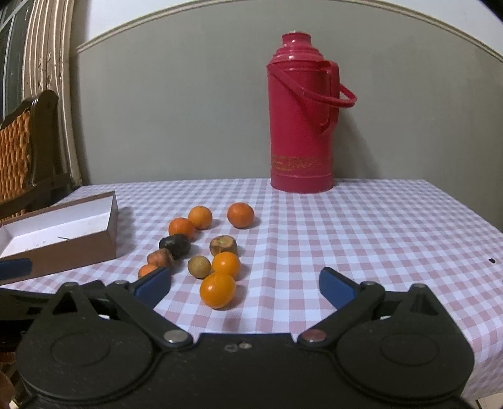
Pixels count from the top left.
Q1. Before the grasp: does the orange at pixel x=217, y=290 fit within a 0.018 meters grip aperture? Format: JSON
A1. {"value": false}

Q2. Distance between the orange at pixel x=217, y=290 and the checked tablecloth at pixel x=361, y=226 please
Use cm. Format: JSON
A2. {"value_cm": 25.8}

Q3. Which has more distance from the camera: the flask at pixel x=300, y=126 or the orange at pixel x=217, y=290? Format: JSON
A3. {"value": "flask"}

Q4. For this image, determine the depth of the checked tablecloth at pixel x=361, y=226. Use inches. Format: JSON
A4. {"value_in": 13.6}

